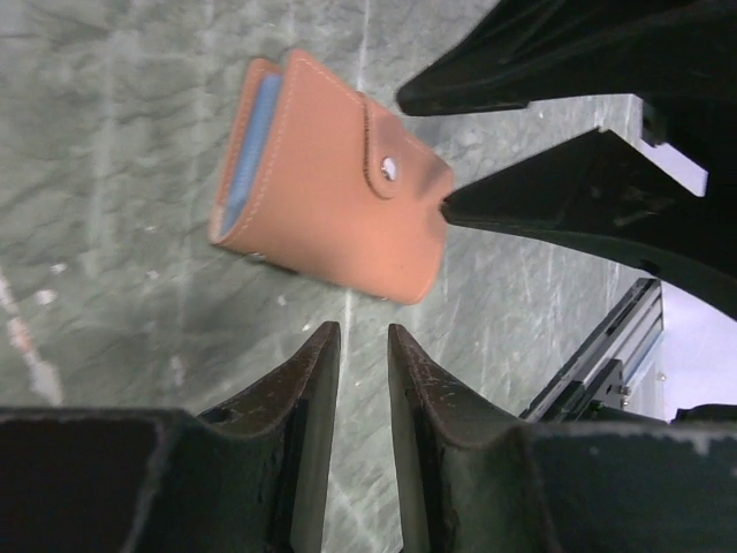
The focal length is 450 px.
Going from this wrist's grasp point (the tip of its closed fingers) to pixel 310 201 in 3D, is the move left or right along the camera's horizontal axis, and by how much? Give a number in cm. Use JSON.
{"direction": "left", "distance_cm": 2.2}

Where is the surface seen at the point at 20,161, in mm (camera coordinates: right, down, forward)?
(-97, -33, 124)

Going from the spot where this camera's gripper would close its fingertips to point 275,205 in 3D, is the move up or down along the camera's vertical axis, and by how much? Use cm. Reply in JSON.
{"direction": "up", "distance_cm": 4.4}

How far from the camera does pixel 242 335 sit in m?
0.17

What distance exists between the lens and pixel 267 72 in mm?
173

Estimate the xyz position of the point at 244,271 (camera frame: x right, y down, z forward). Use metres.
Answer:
(-0.047, -0.003, 0.175)

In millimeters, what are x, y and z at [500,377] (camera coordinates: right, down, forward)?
(94, 69, 316)

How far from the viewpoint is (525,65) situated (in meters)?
0.13

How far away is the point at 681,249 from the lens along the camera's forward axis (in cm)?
14.0

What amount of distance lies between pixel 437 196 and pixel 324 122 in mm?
73

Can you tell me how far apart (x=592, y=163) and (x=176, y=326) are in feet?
0.54

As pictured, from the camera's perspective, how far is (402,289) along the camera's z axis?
0.689 feet

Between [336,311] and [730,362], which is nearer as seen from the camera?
[336,311]

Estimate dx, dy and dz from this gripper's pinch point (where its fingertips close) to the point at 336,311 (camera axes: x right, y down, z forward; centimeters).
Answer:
(-1.5, -0.4, 5.9)

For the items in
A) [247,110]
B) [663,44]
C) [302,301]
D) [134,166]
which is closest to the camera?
[663,44]

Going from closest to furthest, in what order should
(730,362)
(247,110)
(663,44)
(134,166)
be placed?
(663,44)
(134,166)
(247,110)
(730,362)

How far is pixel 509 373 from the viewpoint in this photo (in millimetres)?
325

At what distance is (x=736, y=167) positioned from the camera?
134 mm

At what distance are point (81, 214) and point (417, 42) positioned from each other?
7.25 inches

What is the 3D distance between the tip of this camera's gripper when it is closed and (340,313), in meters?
0.06

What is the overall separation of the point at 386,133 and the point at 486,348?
0.567 feet

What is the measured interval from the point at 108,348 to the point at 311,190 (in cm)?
8.5

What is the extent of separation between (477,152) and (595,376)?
29.4 cm

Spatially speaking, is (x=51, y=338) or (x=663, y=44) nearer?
(x=663, y=44)

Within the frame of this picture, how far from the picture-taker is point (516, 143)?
0.31 m

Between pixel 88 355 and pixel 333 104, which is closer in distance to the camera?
pixel 88 355

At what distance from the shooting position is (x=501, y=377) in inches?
12.51
